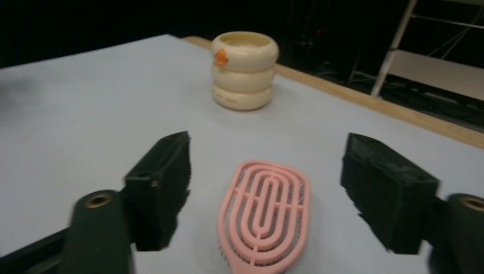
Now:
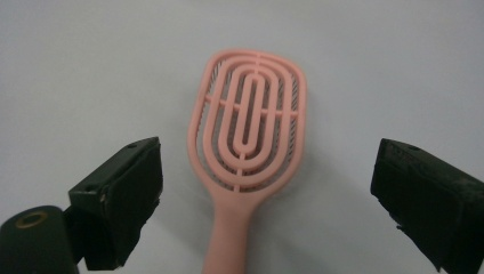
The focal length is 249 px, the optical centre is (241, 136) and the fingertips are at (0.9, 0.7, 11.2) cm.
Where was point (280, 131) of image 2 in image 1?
[289, 220]
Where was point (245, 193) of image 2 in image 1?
[259, 267]
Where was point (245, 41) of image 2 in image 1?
[266, 157]
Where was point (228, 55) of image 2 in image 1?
[253, 163]
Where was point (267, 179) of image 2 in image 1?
[277, 257]
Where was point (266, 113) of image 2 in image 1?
[279, 205]
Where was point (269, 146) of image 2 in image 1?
[280, 230]
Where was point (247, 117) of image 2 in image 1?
[263, 207]
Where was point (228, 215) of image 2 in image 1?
out of view
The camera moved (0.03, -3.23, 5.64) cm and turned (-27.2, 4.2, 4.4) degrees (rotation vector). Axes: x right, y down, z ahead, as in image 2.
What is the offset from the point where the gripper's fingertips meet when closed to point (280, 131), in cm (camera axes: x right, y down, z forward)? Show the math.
Same point in image 1: (289, 220)
Lens distortion: small
With the camera's turn undone = (289, 220) rotated by (27.2, -4.2, -4.4) degrees = (270, 95)
Disparity in y = 95 - 131 = -36 px
Pixels from centre = 95 - 136 = -41 px
Depth = (focal length × move down - pixels from centre × move ahead) / disparity = (249 × (-3.23) - (-41) × 5.64) / (-36) = (-804.27 - (-231.24)) / (-36) = -573.03 / (-36) = 15.9 cm
Right of the camera = (x - centre x) × depth / focal length = (280 - 241) × 15.9 / 249 = 2.5 cm
Down from the camera = (y - centre y) × depth / focal length = (131 - 136) × 15.9 / 249 = -0.3 cm
From the fingertips = (right, down, depth) - fingertips = (2.5, -0.3, 15.9) - (0.9, 0.7, 11.2) = (1.6, -1.0, 4.7) cm
Between the fingers? no
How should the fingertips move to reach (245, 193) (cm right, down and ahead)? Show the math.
Same point in image 1: (259, 267)
Lens distortion: small
With the camera's turn undone = (259, 267) rotated by (27.2, -4.2, -4.4) degrees = (244, 137)
Disparity in y = 137 - 193 = -56 px
Pixels from centre = 137 - 136 = 1 px
Depth = (focal length × move down - pixels from centre × move ahead) / disparity = (249 × (-3.23) - 1 × 5.64) / (-56) = (-804.27 - 5.64) / (-56) = -809.91 / (-56) = 14.5 cm
Right of the camera = (x - centre x) × depth / focal length = (245 - 241) × 14.5 / 249 = 0.2 cm
Down from the camera = (y - centre y) × depth / focal length = (193 - 136) × 14.5 / 249 = 3.3 cm
From the fingertips = (right, down, depth) - fingertips = (0.2, 3.3, 14.5) - (0.9, 0.7, 11.2) = (-0.7, 2.6, 3.3) cm
Between the fingers? no
